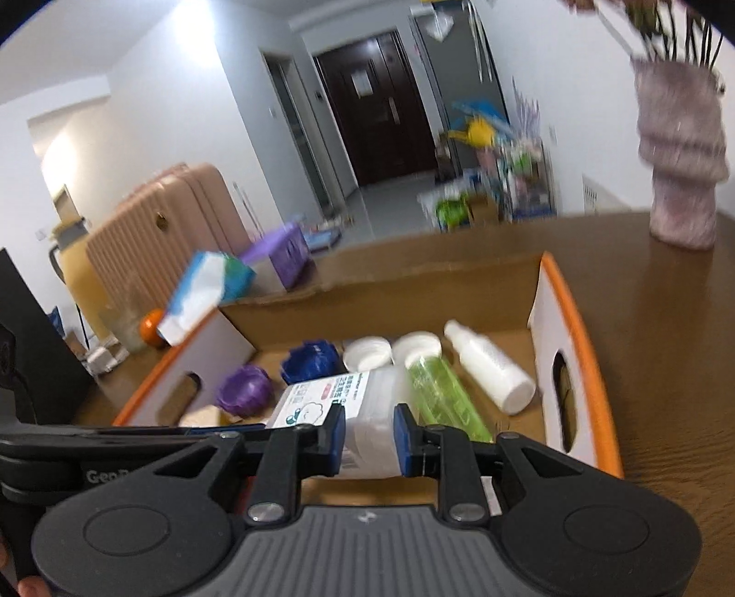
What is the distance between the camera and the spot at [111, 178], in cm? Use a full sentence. The spot at [111, 178] has a depth from the camera of 257.8 centimeters.
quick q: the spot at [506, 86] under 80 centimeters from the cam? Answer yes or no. no
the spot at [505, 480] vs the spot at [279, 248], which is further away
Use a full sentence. In terms of distance to the camera, between the spot at [505, 480] and the spot at [279, 248] the larger belongs to the spot at [279, 248].
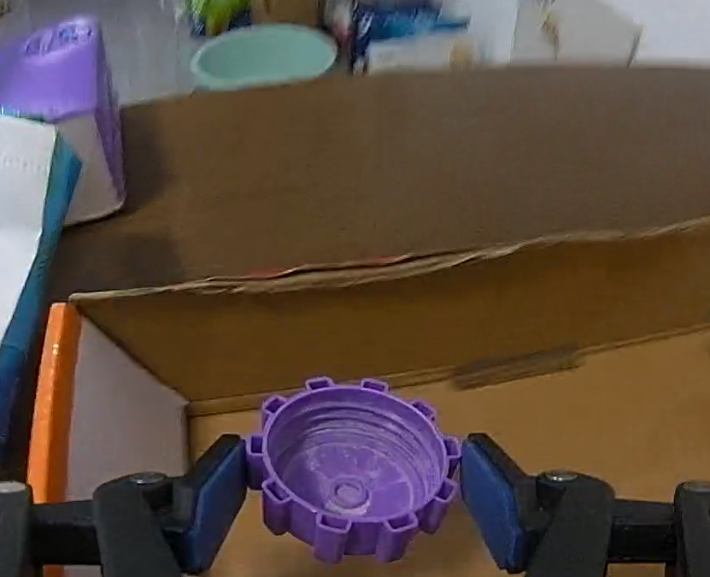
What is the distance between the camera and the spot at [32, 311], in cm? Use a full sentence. The spot at [32, 311] has a depth from the camera of 21.2 centimeters.
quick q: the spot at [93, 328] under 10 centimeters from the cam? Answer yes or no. no
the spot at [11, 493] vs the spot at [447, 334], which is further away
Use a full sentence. In terms of distance to the camera, between the spot at [11, 493] and the spot at [447, 334] the larger belongs to the spot at [447, 334].
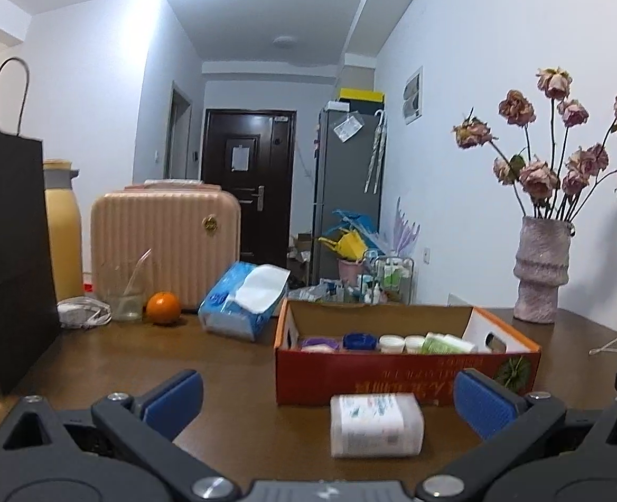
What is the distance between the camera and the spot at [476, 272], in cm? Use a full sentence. The spot at [476, 272] has a depth from the camera of 156.3 centimeters.
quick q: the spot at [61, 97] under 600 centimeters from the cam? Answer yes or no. yes
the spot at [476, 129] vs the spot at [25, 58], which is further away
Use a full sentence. In terms of distance to the camera, between the spot at [476, 129] and the spot at [25, 58] the larger belongs to the spot at [25, 58].
